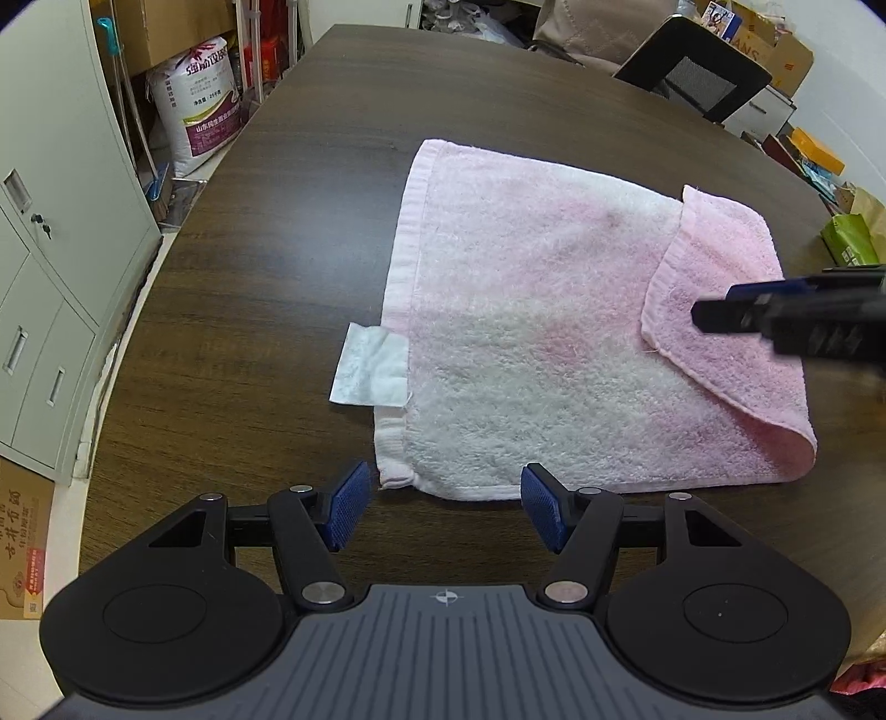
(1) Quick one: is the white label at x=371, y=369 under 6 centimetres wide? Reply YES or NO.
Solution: YES
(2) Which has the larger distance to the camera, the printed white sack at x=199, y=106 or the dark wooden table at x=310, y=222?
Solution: the printed white sack
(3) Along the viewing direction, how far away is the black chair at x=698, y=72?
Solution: ~65.7 centimetres
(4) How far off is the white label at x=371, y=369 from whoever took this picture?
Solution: ~18.4 centimetres
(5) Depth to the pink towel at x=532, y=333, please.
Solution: ~21.3 centimetres
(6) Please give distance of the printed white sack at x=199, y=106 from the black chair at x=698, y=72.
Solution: ~150.6 centimetres
